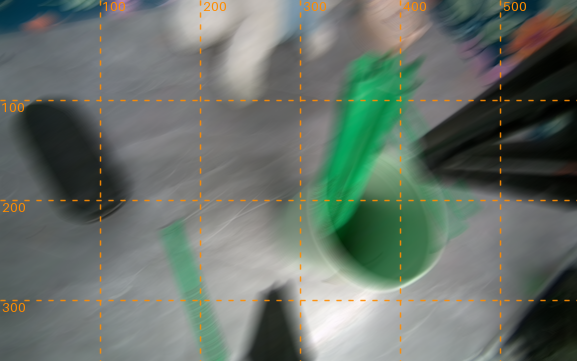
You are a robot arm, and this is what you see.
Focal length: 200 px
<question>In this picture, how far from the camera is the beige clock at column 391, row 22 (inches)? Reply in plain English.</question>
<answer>The camera is separated from the beige clock at column 391, row 22 by 16.7 in.</answer>
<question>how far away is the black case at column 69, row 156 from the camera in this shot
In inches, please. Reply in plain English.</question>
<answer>The black case at column 69, row 156 sits 9.3 in from the camera.</answer>
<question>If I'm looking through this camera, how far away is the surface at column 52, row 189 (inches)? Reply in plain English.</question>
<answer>The camera sees the surface at column 52, row 189 at a depth of 8.9 in.</answer>
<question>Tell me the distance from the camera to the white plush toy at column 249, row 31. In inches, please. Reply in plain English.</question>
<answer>Measured from the camera, the white plush toy at column 249, row 31 is 11.4 in away.</answer>
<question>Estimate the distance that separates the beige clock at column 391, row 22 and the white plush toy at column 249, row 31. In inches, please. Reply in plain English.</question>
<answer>The segment joining the beige clock at column 391, row 22 and the white plush toy at column 249, row 31 has a length of 13.0 in.</answer>
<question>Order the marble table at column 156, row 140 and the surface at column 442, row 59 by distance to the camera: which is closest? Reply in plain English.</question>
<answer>Of the surface at column 442, row 59 and the marble table at column 156, row 140, the one nearer the lens is the marble table at column 156, row 140.</answer>
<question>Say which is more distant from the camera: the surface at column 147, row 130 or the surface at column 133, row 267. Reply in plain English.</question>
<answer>Of the pair the surface at column 147, row 130 and the surface at column 133, row 267, the one farther out is the surface at column 147, row 130.</answer>
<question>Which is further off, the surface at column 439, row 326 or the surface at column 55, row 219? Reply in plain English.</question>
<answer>Comparing the surface at column 55, row 219 and the surface at column 439, row 326, the more distant object is the surface at column 439, row 326.</answer>
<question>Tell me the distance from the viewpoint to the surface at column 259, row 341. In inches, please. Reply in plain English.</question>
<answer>In camera coordinates, the surface at column 259, row 341 has a depth of 2.5 in.</answer>
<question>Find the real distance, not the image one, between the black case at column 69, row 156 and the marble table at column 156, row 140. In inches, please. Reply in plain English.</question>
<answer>Measured point to point, the black case at column 69, row 156 and the marble table at column 156, row 140 are 3.7 in apart.</answer>
